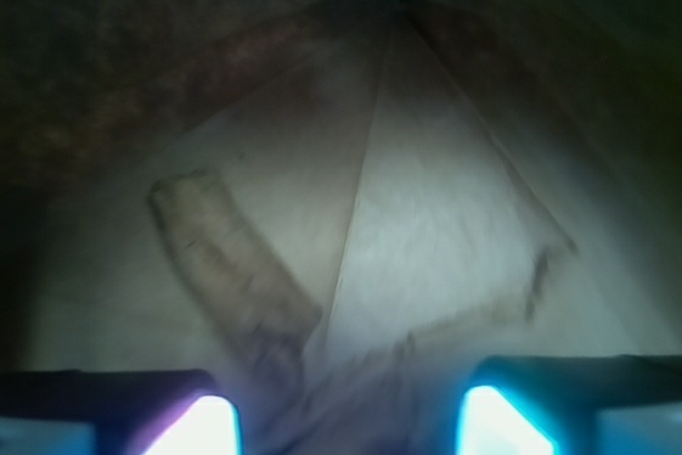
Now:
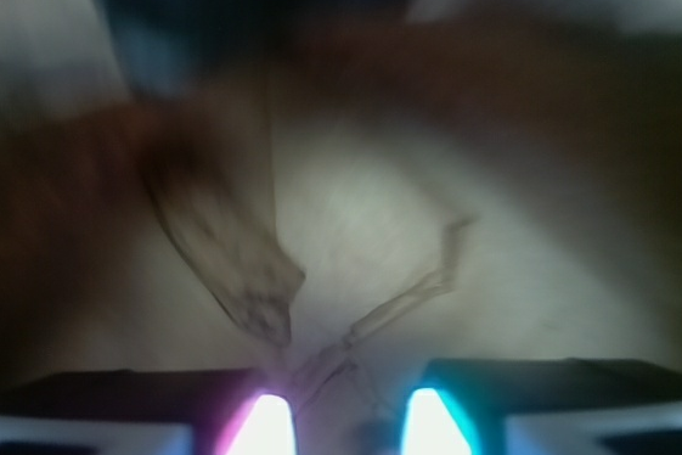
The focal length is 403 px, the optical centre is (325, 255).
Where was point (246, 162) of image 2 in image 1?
[339, 126]
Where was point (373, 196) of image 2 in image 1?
[467, 198]
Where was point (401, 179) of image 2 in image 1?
[502, 189]
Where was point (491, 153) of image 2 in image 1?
[604, 188]
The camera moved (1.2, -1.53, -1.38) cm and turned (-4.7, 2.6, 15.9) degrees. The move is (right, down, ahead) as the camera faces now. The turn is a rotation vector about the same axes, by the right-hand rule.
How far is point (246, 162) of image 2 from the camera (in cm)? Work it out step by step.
In image 1: (339, 126)
Lens distortion: small
With the camera's turn undone = (339, 126) rotated by (4.7, -2.6, -15.9) degrees = (279, 92)
Parallax in y = 92 - 162 = -70 px
Pixels from centre = 92 - 255 = -163 px
Depth = (focal length * move down - pixels from centre * move ahead) / parallax = (403 * (-1.53) - (-163) * (-1.38)) / (-70) = (-616.59 - 224.94) / (-70) = -841.53 / (-70) = 12.0 cm
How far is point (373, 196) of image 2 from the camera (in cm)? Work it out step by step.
In image 1: (467, 198)
Lens distortion: small
With the camera's turn undone = (467, 198) rotated by (4.7, -2.6, -15.9) degrees = (424, 131)
Parallax in y = 131 - 196 = -65 px
Pixels from centre = 131 - 255 = -124 px
Depth = (focal length * move down - pixels from centre * move ahead) / parallax = (403 * (-1.53) - (-124) * (-1.38)) / (-65) = (-616.59 - 171.12) / (-65) = -787.71 / (-65) = 12.1 cm
